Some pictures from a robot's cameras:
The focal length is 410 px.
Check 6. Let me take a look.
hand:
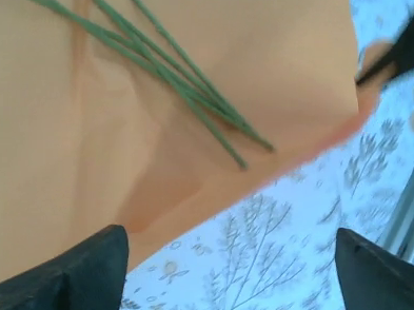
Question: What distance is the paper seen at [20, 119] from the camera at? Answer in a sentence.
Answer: I'd estimate 325 mm.

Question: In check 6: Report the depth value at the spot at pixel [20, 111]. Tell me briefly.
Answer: Around 327 mm.

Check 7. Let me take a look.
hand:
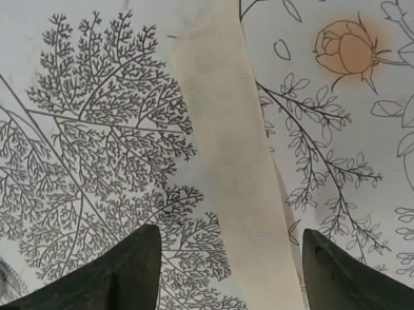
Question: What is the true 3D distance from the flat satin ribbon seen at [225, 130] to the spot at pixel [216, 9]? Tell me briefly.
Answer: Somewhere around 39 mm.

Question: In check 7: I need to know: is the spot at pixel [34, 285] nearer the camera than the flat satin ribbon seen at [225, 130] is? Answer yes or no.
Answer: No

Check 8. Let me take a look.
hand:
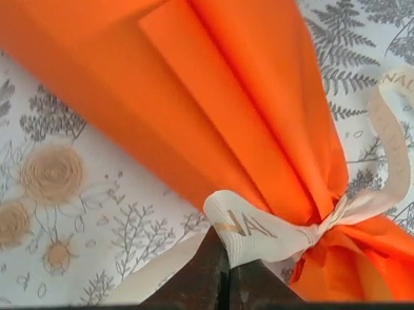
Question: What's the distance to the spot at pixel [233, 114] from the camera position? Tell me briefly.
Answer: About 219 mm.

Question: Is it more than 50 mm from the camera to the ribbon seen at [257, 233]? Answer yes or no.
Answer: Yes

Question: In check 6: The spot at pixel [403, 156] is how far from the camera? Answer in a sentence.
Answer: The depth is 405 mm.

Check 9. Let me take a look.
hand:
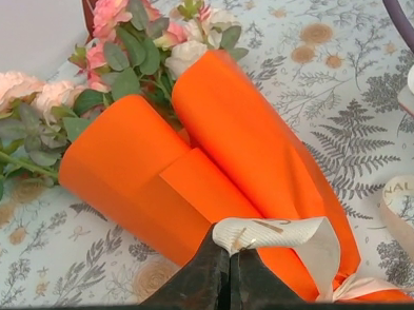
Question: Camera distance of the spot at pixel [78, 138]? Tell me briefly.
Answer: Looks like 362 mm.

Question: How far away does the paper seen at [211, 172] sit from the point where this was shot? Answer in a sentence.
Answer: I'd say 313 mm.

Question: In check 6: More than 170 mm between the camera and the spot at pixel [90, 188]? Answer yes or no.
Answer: Yes

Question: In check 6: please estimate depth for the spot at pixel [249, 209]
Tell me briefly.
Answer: 344 mm, roughly.

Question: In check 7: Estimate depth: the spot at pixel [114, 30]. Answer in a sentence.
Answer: The spot at pixel [114, 30] sits about 132 mm away.

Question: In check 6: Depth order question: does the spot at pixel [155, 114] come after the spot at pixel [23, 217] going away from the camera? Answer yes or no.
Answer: Yes

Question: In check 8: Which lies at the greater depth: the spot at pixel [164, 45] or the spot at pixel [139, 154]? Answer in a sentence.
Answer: The spot at pixel [139, 154] lies farther out.

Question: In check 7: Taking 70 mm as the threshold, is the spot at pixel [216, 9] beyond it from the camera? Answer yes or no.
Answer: Yes

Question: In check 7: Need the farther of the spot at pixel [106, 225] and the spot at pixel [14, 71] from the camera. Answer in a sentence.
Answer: The spot at pixel [106, 225] is the more distant one.

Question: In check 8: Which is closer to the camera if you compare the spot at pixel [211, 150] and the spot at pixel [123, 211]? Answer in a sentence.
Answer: I'd say the spot at pixel [211, 150].

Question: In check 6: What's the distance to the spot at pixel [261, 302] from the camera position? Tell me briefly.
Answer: Approximately 317 mm.

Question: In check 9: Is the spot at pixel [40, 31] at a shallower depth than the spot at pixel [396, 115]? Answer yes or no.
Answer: No

